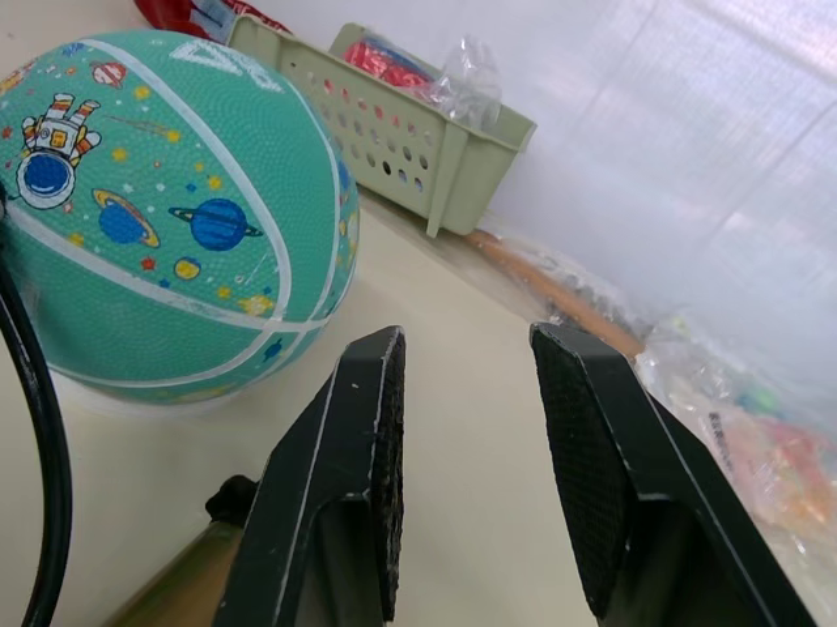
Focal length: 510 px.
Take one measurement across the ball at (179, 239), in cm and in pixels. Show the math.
Real size ≈ 15.3 cm
Edge pixels: (179, 34), (179, 401)
Size in pixels = 401 − 34 = 367 px
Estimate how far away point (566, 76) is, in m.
0.66
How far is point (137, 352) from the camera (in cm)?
19.1
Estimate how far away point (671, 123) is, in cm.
62.7
